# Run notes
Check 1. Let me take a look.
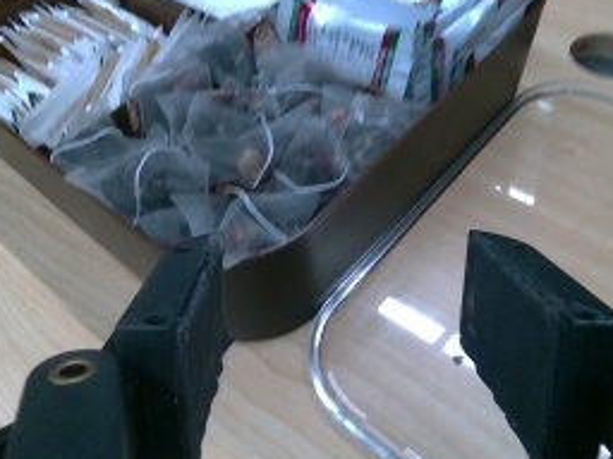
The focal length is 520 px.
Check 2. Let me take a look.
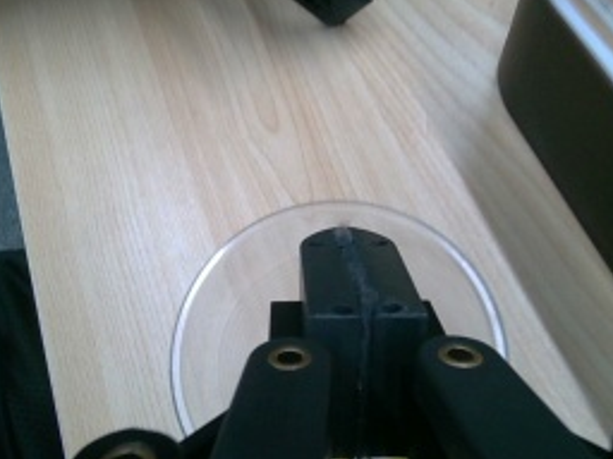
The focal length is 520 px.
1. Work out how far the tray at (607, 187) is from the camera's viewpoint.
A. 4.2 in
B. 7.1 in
B
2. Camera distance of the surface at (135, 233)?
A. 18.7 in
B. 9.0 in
B
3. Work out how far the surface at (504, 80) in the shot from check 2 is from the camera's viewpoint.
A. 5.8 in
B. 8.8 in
B
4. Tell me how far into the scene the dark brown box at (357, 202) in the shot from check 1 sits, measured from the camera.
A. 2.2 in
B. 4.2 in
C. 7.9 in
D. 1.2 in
C
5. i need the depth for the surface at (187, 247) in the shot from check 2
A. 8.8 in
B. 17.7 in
A
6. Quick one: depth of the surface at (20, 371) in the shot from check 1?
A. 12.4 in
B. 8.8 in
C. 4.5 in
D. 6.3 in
B
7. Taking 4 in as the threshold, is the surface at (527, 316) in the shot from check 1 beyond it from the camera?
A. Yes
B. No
B
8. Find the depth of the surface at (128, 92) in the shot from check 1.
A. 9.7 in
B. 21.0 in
A
